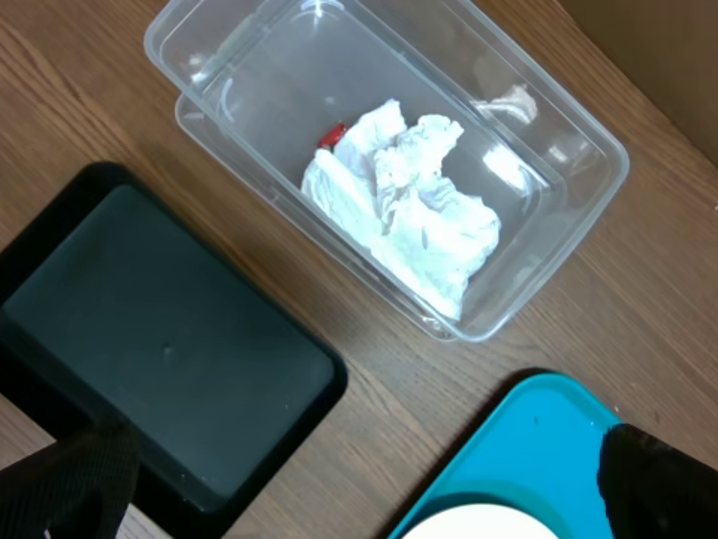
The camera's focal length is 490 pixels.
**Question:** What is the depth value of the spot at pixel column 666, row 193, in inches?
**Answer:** It's about 18.1 inches away.

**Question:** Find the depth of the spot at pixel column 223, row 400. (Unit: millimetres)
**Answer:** Somewhere near 413 millimetres.

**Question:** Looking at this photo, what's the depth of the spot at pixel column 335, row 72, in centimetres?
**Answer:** It's about 44.1 centimetres away.

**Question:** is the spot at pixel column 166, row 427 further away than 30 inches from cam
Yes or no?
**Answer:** no

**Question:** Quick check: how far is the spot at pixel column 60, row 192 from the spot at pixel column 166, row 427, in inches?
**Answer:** 8.5 inches

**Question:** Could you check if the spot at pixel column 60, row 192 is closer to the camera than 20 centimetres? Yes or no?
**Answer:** no

